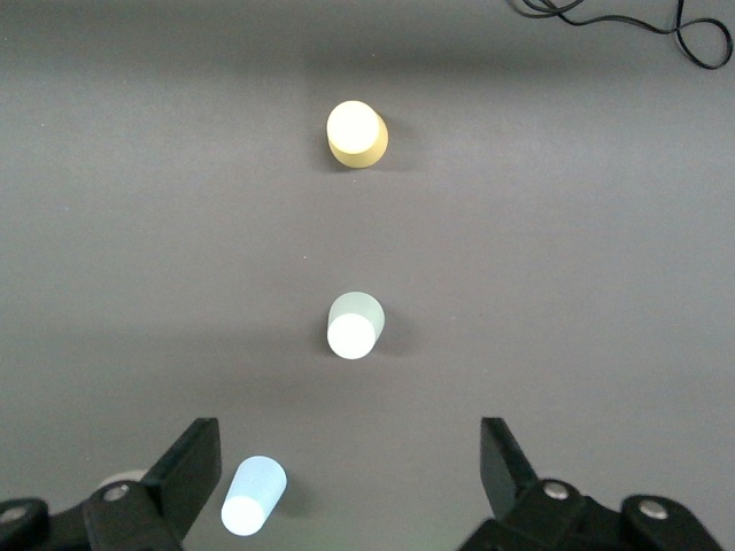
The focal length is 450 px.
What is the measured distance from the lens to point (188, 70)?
563 mm

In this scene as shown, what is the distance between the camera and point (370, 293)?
60.0 cm

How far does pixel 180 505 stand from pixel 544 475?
63.2 centimetres

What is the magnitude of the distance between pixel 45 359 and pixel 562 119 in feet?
2.569

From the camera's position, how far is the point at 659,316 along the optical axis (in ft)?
1.926

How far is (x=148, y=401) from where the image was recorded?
0.641 meters

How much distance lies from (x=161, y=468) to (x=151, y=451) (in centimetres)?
63.4

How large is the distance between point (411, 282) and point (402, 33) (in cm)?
31.3

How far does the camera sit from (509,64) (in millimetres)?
545

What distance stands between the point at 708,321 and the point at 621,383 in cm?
13.7

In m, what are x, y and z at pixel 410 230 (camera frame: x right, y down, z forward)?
(0.052, -0.062, 0.584)

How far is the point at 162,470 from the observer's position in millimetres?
118

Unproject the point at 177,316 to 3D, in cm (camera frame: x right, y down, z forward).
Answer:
(-26.9, 5.4, 61.8)

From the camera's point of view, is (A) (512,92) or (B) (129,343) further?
(B) (129,343)

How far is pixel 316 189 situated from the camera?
58.1 centimetres

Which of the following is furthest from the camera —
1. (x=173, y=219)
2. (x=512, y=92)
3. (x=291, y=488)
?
(x=291, y=488)

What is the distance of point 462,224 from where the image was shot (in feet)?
1.901

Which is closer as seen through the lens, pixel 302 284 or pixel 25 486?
pixel 302 284

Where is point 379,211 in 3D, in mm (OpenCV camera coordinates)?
(12, -86, 582)

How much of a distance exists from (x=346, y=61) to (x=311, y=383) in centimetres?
43.0

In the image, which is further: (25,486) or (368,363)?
(25,486)

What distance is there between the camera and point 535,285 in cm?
58.8

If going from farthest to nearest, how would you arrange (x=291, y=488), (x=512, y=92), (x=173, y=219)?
1. (x=291, y=488)
2. (x=173, y=219)
3. (x=512, y=92)
